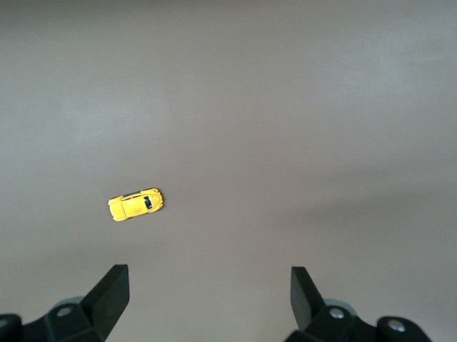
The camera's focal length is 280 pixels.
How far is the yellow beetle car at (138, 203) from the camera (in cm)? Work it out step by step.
Actual span ≈ 10.4 cm
Edges: (110, 211), (162, 197)
Apparent span = sqrt((162 - 110)^2 + (211 - 197)^2) = 54 px
Depth = focal length * actual span / apparent span = 280 * 10.4 / 54 = 53.9 cm
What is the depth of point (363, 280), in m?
0.57
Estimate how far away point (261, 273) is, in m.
0.58
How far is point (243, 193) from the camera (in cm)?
55.2
